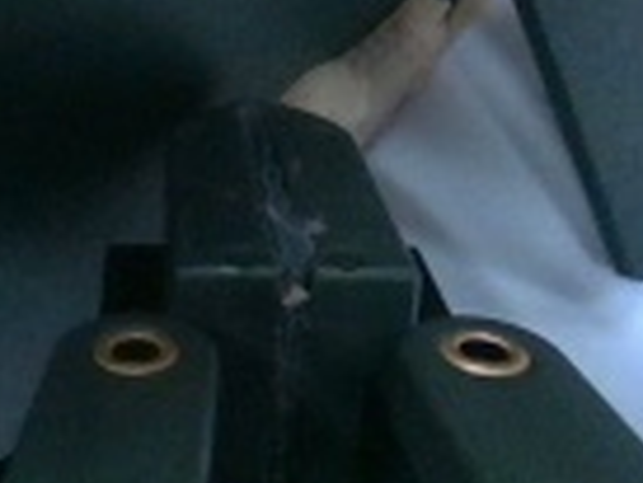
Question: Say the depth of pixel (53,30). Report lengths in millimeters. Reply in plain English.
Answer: Depth: 80 mm.

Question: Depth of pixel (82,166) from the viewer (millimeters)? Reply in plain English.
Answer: 96 mm from the camera.

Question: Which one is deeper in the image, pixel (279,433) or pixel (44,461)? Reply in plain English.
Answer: I think pixel (279,433).

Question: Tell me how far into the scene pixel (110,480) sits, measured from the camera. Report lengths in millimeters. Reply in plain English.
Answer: Roughly 59 mm from the viewpoint.

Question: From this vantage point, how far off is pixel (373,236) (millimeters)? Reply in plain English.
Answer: Estimated at 84 mm.

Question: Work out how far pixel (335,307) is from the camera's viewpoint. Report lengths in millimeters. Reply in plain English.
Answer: That's 79 mm.

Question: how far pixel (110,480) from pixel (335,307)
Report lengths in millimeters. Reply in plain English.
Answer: Close to 25 mm.

